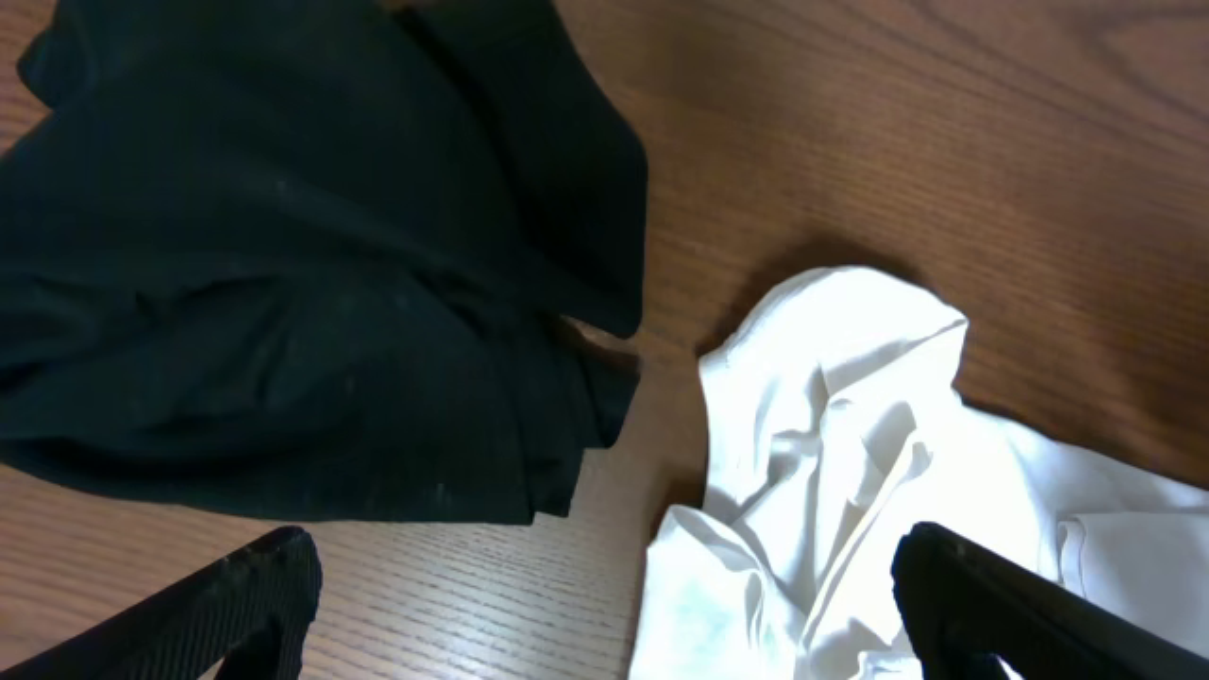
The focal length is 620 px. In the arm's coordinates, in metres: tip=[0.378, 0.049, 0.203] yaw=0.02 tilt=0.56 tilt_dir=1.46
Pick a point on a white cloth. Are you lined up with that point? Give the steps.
White cloth: pixel (854, 454)
Where the gripper would land: (573, 456)
Offset right in the picture ~ 0.134 m
Offset up in the picture ~ 0.000 m
Picture right, in the arm's axes = (cos(yaw), sin(yaw)) = (cos(0.02), sin(0.02)) = (1.000, 0.020)
Picture up, in the arm's axes = (-sin(yaw), cos(yaw)) = (-0.020, 1.000)
Move = offset right * picture right + offset up * picture up = 0.134 * (1.000, 0.020) + 0.000 * (-0.020, 1.000) = (0.134, 0.003) m
Target = tip + move = (0.378, 0.049) + (0.134, 0.003) = (0.512, 0.052) m
Length of the move = sqrt(0.134**2 + 0.003**2) = 0.134 m
Lined up (within 0.02 m)? 0.134 >= 0.02, so no
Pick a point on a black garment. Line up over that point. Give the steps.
Black garment: pixel (325, 182)
Where the gripper would land: (573, 456)
Offset right in the picture ~ -0.102 m
Offset up in the picture ~ 0.112 m
Picture right, in the arm's axes = (cos(yaw), sin(yaw)) = (cos(0.02), sin(0.02)) = (1.000, 0.020)
Picture up, in the arm's axes = (-sin(yaw), cos(yaw)) = (-0.020, 1.000)
Move = offset right * picture right + offset up * picture up = -0.102 * (1.000, 0.020) + 0.112 * (-0.020, 1.000) = (-0.104, 0.110) m
Target = tip + move = (0.378, 0.049) + (-0.104, 0.110) = (0.274, 0.159) m
Length of the move = sqrt((-0.104)**2 + 0.110**2) = 0.151 m
Lined up already (within 0.02 m)? 0.151 >= 0.02, so no
